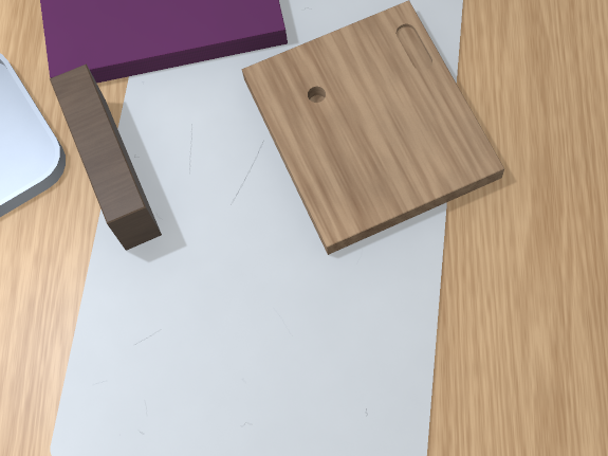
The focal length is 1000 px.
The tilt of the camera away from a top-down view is 20°.
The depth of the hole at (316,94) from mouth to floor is 0.5 inches.
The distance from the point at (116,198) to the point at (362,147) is 6.4 inches.
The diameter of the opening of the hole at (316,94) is 0.5 inches.
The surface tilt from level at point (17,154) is 0°.
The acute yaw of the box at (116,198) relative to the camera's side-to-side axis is 66°.
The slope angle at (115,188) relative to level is 0°.
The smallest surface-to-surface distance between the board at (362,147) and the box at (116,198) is 3.7 inches.
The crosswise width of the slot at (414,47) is 0.6 inches.
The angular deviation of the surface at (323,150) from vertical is 90°.
